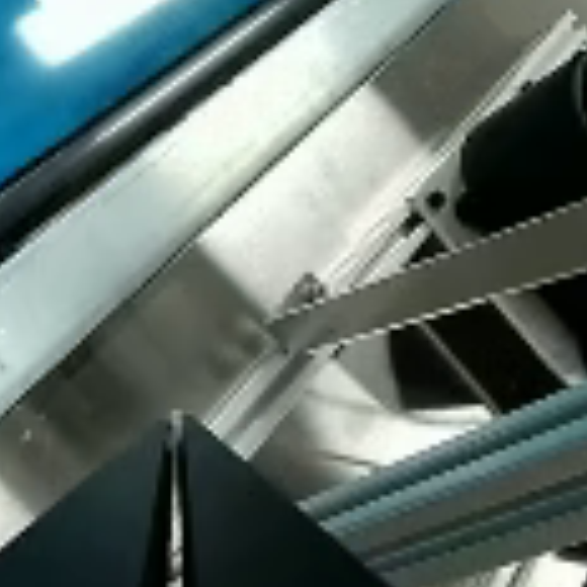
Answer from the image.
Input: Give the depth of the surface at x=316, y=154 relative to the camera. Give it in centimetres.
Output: 56.1 centimetres
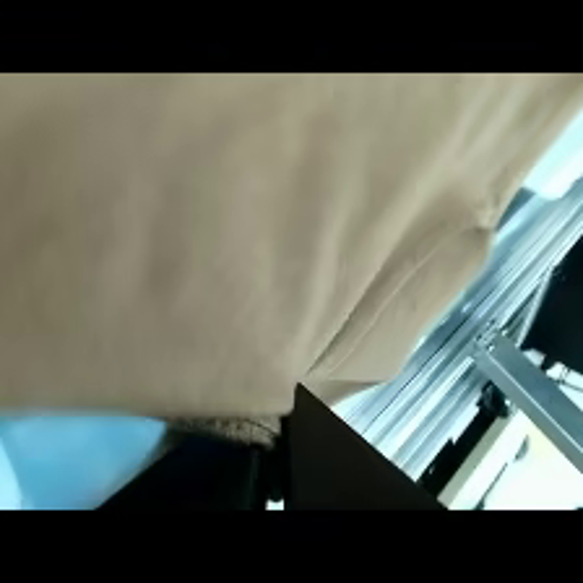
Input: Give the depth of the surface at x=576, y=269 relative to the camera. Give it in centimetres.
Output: 55.4 centimetres
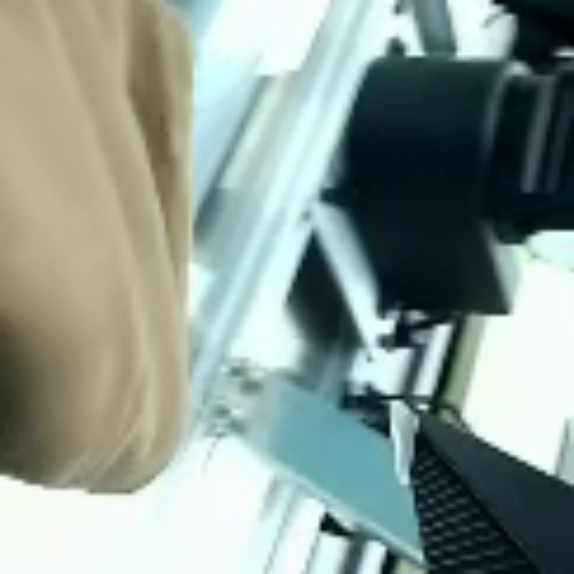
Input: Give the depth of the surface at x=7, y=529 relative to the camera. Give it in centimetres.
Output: 38.9 centimetres
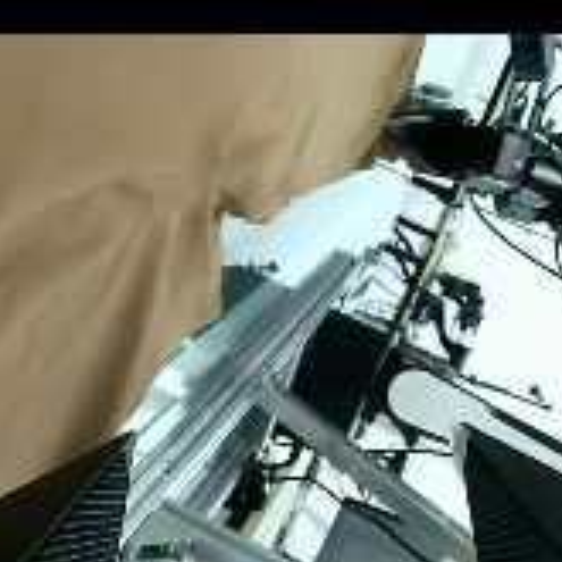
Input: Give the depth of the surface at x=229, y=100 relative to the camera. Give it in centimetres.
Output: 34.2 centimetres
